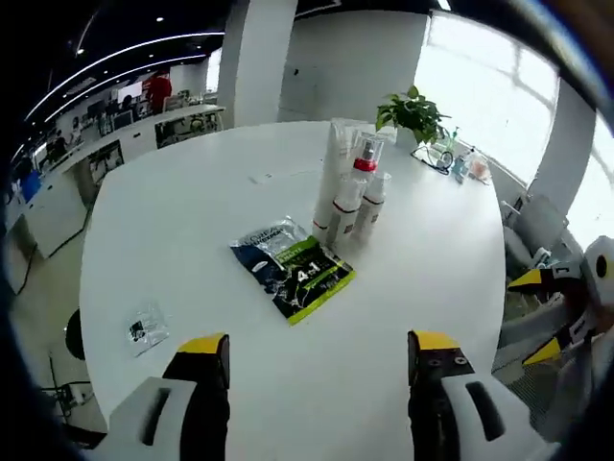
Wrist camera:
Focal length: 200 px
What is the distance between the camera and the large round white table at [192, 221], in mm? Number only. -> 315
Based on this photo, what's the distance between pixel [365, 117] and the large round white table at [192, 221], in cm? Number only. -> 258.4
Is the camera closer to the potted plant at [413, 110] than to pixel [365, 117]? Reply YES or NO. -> YES
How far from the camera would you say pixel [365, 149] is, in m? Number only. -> 0.254
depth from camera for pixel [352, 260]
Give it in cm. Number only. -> 30.3
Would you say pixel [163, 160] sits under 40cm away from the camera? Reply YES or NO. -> NO
